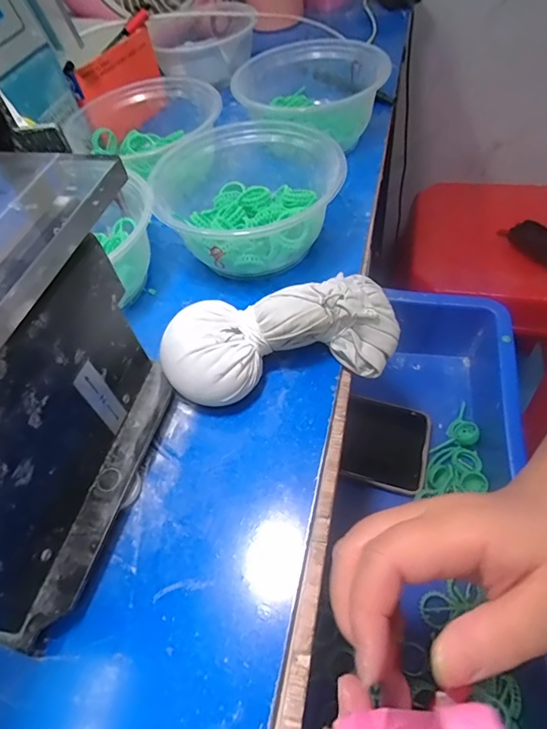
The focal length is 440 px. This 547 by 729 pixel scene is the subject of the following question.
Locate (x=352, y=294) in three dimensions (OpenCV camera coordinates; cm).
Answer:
(4.6, -4.0, 25.6)

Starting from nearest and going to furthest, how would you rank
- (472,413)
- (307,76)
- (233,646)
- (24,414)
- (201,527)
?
(24,414) < (233,646) < (201,527) < (472,413) < (307,76)

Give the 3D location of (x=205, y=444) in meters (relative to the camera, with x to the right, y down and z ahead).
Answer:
(-0.039, 0.046, 0.254)

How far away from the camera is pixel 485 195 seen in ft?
2.570

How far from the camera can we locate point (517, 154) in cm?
83.1

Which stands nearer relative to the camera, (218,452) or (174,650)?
(174,650)

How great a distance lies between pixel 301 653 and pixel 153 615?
7.0 centimetres

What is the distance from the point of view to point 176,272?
13.63 inches

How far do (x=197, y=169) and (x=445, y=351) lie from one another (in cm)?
27.9

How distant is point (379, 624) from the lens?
158 millimetres

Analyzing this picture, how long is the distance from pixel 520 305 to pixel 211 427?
1.911 ft

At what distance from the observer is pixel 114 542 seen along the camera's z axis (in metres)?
0.229

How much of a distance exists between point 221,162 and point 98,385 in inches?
8.69

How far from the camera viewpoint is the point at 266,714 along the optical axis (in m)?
0.180

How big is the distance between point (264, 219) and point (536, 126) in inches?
26.55

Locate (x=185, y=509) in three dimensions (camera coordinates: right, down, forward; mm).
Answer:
(-46, 77, 234)

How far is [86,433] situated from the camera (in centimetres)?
22.2

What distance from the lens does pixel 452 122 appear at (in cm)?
80.8

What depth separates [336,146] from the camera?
0.307 meters

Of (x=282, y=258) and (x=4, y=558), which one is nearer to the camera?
(x=4, y=558)

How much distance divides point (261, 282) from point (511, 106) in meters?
0.614

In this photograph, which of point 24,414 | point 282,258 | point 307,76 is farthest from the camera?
point 307,76

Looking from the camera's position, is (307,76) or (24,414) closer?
(24,414)
